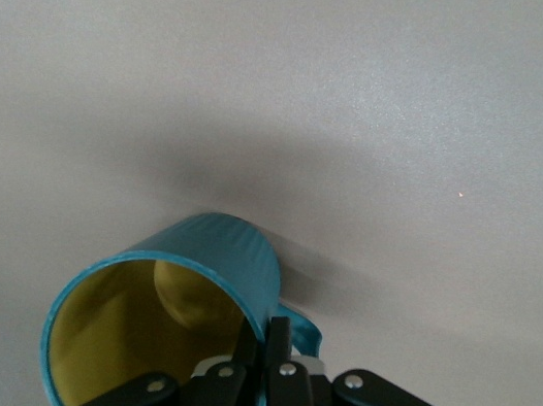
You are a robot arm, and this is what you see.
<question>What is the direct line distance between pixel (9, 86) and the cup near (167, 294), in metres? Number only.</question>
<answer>0.143</answer>
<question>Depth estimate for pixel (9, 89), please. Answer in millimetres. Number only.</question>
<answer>221</answer>
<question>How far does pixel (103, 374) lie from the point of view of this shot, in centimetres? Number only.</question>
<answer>17.9</answer>
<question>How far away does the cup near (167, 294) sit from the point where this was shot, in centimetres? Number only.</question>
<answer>23.3</answer>
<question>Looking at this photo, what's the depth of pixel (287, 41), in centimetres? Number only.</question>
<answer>20.1</answer>
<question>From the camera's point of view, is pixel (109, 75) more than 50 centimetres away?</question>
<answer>No</answer>
